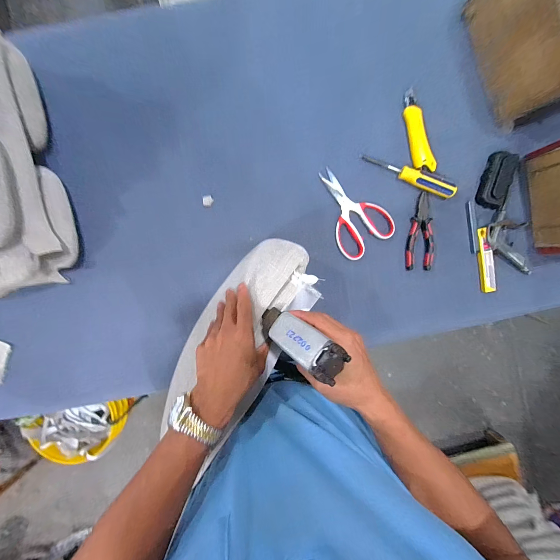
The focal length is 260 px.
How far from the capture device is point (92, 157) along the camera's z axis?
49.5cm

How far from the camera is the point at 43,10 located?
116.4cm

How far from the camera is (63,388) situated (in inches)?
22.57

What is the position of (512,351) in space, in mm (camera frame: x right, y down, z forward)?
(1191, 365, 1309)

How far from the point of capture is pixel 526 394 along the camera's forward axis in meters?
1.349

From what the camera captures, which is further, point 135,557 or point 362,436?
point 362,436

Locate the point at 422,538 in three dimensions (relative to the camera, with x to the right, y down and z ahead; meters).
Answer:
(0.113, 0.205, 0.203)

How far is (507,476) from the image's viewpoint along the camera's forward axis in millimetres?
1228

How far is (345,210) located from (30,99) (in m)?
0.613

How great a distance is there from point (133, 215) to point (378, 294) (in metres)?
0.535

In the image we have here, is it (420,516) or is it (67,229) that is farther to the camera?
(67,229)

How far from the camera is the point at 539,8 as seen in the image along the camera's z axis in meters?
0.384

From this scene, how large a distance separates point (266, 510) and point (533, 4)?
75.6cm

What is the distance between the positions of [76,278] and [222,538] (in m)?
0.541

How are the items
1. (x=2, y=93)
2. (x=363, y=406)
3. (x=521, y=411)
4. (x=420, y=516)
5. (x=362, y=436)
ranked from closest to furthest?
(x=420, y=516) < (x=363, y=406) < (x=362, y=436) < (x=2, y=93) < (x=521, y=411)

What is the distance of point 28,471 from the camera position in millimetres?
1389

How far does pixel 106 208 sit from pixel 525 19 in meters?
0.795

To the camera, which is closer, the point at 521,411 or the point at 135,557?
the point at 135,557

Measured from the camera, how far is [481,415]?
1.366 meters

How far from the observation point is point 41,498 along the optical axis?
4.579 feet

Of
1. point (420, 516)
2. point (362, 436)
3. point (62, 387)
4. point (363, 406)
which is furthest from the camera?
point (62, 387)

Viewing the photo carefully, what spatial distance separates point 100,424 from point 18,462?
36.04 inches

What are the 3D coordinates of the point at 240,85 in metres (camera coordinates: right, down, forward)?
(-0.075, -0.372, 0.488)
